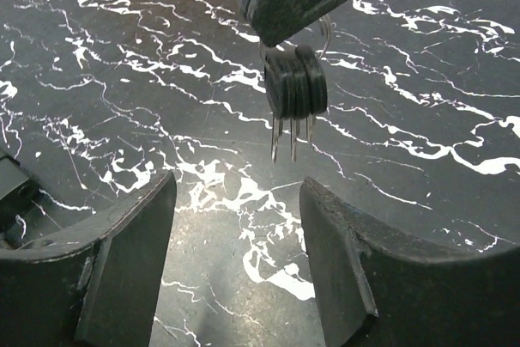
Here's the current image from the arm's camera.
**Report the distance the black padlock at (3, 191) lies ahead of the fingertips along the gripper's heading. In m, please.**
0.043m

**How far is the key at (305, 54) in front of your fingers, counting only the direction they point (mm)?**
13mm

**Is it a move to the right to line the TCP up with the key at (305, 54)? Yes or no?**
yes

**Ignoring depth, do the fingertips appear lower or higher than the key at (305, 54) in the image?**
lower

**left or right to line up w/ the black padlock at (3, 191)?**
left

